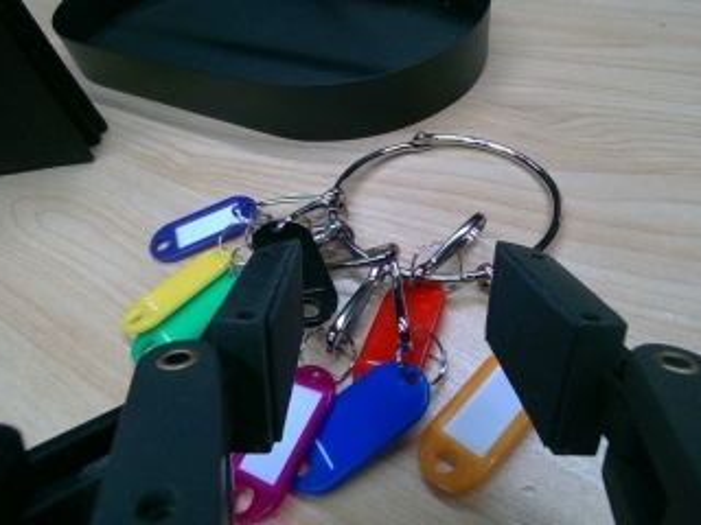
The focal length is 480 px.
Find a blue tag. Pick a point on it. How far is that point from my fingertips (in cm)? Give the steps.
Where the fingertips would meet: pixel (395, 299), depth ≈ 11.2 cm
Blue tag: pixel (380, 407), depth ≈ 13.1 cm
Ahead = object depth - fingertip depth = 13.1 - 11.2 = 1.9 cm
Right of the fingertips ≈ -0.3 cm
Down from the fingertips ≈ 3.1 cm
Straight-line distance = √(ahead² + right² + down²) = √(1.9² + (-0.3)² + 3.1²) = 3.6 cm
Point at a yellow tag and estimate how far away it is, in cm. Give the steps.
Position in the image: (209, 265)
Edge pixels: (125, 329), (228, 251)
Size in the image = √((228 - 125)² + (329 - 251)²) = 129 px
Real size ≈ 4.5 cm
Distance from the camera = focal length × real size / size in the image = 480 × 4.5 / 129 = 16.7 cm
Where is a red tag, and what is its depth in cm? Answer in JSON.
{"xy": [426, 294], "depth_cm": 15.6}
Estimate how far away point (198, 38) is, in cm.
31.5
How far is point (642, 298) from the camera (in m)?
0.152
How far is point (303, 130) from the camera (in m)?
0.225
